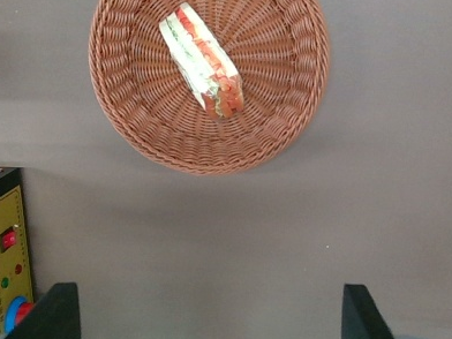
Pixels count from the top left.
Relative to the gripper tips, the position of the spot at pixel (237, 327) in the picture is lower.
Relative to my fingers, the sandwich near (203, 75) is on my left.
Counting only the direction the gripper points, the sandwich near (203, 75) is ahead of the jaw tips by 0.33 m.
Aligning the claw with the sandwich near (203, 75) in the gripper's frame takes 0.03 m left and 0.08 m up.
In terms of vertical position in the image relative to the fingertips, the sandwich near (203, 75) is further up.
